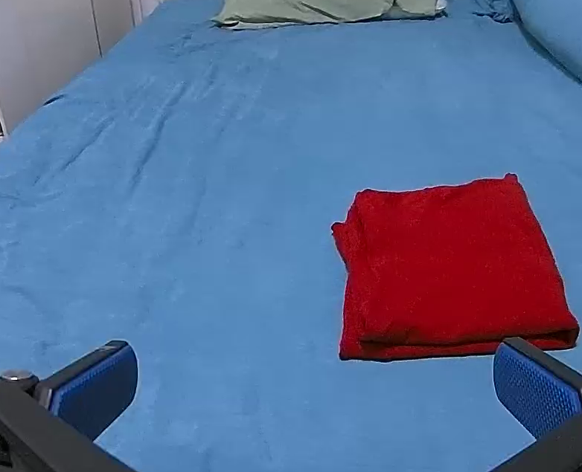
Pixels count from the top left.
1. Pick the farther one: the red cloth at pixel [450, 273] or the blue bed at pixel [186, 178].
blue bed
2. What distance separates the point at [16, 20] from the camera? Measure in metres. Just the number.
1.170
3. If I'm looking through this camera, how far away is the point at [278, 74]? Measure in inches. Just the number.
43.9
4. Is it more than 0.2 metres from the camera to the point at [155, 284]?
yes
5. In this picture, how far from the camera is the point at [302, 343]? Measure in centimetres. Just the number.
50.8
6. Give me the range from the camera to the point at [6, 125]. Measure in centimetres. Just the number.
116.8
